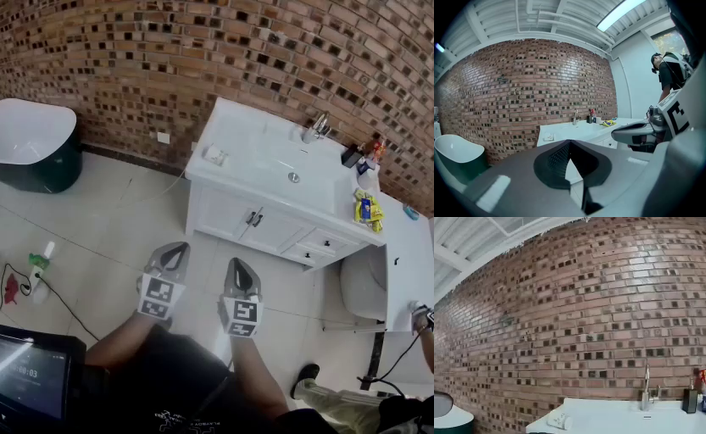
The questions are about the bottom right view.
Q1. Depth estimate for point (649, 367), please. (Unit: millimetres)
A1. Estimated at 783mm.

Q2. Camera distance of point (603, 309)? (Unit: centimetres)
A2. It's roughly 97.8cm from the lens.

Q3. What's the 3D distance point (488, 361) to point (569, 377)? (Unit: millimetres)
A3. Approximately 845mm.

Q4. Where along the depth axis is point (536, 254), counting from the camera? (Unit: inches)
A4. Its depth is about 53.2in.

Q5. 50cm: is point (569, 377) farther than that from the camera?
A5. Yep

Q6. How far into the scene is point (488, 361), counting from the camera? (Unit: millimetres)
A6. The camera is 1142mm from point (488, 361).

